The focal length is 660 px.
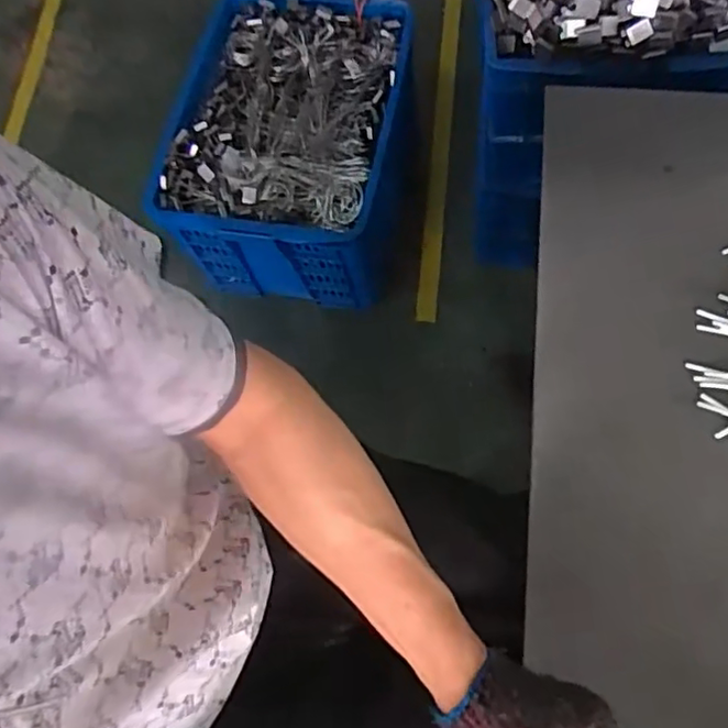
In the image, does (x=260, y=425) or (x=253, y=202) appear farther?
(x=253, y=202)

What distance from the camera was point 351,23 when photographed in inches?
56.24

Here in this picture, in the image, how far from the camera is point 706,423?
0.615 metres

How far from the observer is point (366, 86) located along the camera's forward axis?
1.466 metres

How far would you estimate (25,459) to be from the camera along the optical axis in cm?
28.7

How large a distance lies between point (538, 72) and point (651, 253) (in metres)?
0.408

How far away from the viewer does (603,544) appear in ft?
2.080

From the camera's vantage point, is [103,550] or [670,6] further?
[670,6]

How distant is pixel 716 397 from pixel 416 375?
0.966m

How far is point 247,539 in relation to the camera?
0.501m

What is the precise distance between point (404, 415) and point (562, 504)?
92.4 cm

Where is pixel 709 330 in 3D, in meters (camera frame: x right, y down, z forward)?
(0.352, -0.034, 0.642)

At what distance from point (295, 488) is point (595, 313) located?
1.317ft

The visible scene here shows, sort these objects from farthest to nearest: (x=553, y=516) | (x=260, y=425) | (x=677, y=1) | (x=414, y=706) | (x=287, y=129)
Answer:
(x=287, y=129)
(x=677, y=1)
(x=553, y=516)
(x=414, y=706)
(x=260, y=425)

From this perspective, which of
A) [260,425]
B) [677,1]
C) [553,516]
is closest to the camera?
[260,425]

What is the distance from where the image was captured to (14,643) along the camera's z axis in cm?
28.7

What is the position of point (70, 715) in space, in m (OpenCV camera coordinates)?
(-0.133, 0.161, 0.327)

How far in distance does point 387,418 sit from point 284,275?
41.2 cm

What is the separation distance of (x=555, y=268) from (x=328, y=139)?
874 millimetres

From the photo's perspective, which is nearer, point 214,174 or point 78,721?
point 78,721

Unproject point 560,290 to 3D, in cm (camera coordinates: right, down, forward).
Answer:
(21.7, -8.1, 70.6)

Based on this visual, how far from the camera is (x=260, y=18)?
1.469 meters

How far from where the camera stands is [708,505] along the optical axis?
1.997 feet
